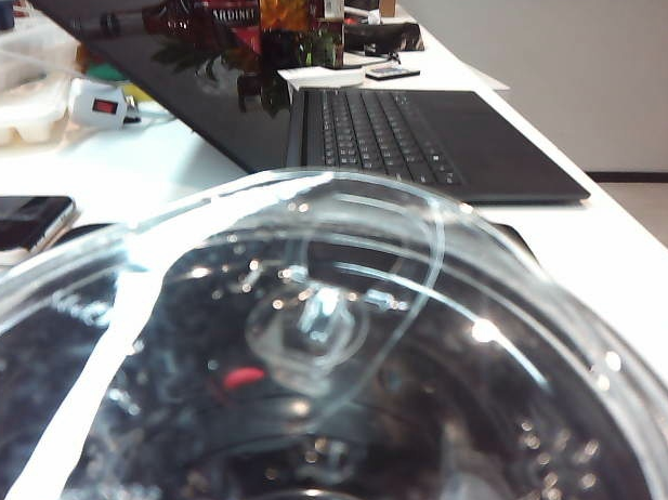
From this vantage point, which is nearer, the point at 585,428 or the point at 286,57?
the point at 585,428

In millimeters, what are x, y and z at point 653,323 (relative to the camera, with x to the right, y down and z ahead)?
(163, 37, 249)

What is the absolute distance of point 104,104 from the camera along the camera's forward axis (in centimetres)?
46.3

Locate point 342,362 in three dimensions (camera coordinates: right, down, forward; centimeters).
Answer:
(0.4, 4.6, 19.9)

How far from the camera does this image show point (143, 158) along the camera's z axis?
0.437 meters

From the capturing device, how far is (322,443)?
0.170m

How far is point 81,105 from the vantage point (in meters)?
0.454

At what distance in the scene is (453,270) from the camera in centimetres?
26.2

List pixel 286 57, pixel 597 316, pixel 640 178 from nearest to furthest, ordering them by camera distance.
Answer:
pixel 597 316, pixel 286 57, pixel 640 178

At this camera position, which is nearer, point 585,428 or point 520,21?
point 585,428

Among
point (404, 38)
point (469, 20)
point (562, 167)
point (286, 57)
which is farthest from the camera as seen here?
point (469, 20)

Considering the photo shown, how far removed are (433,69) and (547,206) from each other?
0.491m

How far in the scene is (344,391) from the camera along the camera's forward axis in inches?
7.38

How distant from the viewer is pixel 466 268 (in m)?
0.263

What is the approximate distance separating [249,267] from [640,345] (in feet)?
0.636

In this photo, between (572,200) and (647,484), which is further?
(572,200)

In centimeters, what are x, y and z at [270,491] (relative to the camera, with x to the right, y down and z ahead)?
(-2.0, 7.8, 15.8)

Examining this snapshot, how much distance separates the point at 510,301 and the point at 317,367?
0.107 meters

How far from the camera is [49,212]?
0.332 m

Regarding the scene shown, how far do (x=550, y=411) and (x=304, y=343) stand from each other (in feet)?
0.322

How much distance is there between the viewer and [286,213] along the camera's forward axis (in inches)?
11.88

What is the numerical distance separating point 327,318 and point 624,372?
5.04 inches

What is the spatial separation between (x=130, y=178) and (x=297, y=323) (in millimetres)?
252
